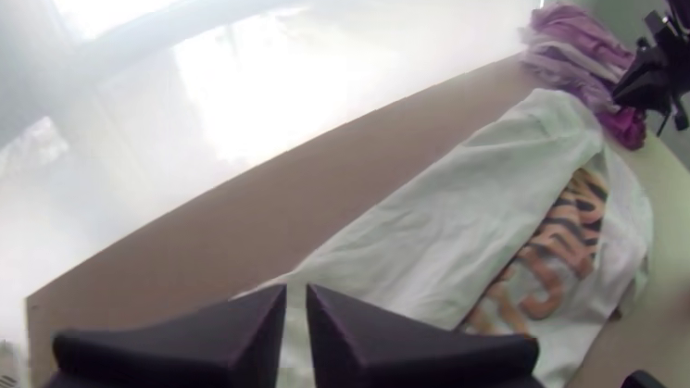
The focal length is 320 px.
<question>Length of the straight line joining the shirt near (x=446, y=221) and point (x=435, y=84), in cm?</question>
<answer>about 31 cm</answer>
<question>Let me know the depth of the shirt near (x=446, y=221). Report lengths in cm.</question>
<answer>about 32 cm</answer>
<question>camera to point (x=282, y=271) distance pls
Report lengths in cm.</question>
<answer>about 31 cm</answer>
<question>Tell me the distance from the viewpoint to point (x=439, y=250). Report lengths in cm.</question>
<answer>about 29 cm</answer>
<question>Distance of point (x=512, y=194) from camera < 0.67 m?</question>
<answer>yep</answer>
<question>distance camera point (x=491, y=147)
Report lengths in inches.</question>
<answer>about 14 in</answer>
